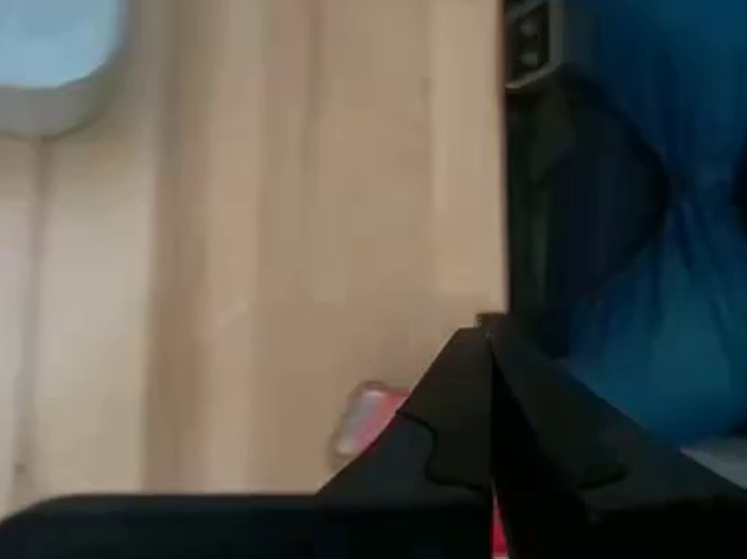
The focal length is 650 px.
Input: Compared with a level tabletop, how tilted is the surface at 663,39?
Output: approx. 34°
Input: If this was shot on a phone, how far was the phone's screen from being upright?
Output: approx. 69°
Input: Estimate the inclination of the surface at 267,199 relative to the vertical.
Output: approx. 90°
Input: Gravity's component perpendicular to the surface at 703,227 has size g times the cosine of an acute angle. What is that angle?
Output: approx. 40°
